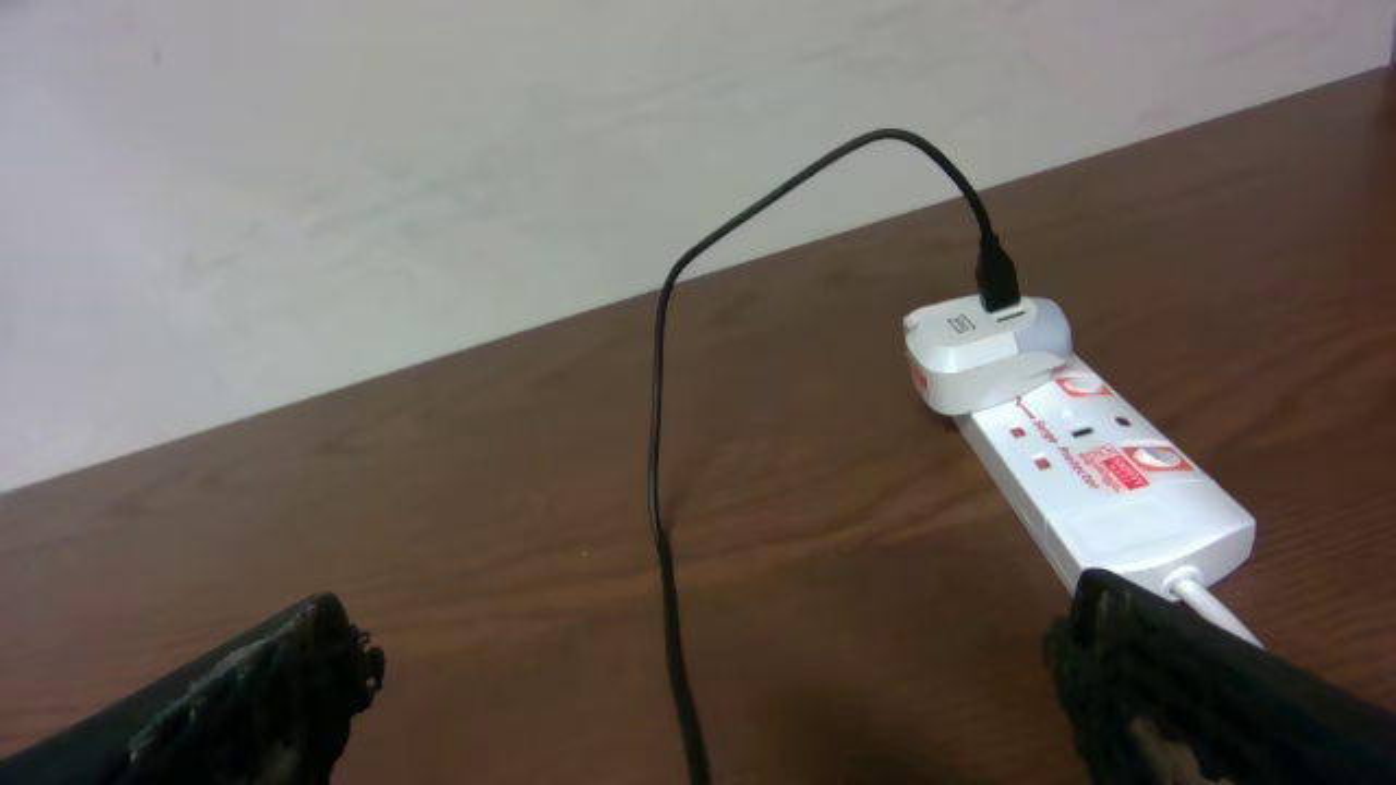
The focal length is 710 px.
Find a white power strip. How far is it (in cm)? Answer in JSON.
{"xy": [1122, 509], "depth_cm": 25.6}
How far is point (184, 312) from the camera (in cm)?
60.4
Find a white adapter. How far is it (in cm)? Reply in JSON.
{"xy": [987, 356], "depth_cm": 31.2}
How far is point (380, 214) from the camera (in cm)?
56.6
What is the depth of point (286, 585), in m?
0.419
